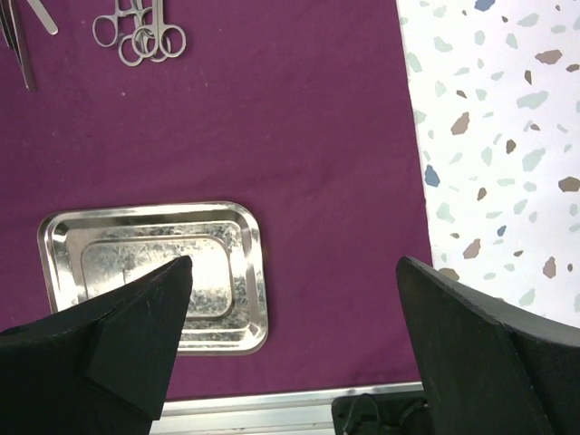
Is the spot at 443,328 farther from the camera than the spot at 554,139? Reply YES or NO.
NO.
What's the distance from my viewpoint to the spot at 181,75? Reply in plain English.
The spot at 181,75 sits about 34.2cm away.
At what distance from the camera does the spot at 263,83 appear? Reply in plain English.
33.5cm.
